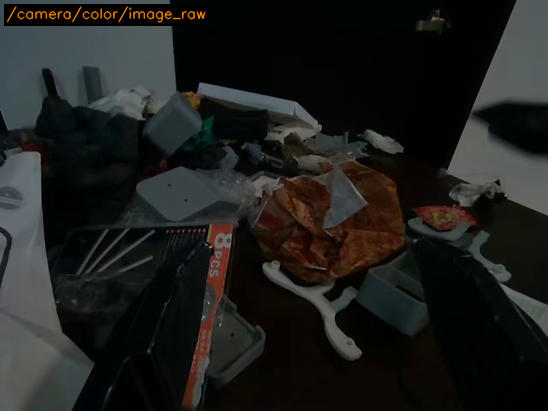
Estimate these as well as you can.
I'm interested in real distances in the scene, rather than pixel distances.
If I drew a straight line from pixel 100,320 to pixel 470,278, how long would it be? 9.0 inches.
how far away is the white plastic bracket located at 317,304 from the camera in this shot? 11.3 inches.
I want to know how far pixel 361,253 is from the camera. 11.8 inches.
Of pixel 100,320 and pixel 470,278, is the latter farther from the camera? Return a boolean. False
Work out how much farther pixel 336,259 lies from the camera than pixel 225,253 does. 2.8 inches.
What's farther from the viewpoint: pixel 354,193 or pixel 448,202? Pixel 448,202.
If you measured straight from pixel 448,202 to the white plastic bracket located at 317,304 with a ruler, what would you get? 10.4 inches.
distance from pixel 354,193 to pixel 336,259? 2.4 inches.
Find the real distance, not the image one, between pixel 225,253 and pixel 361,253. 5.1 inches.
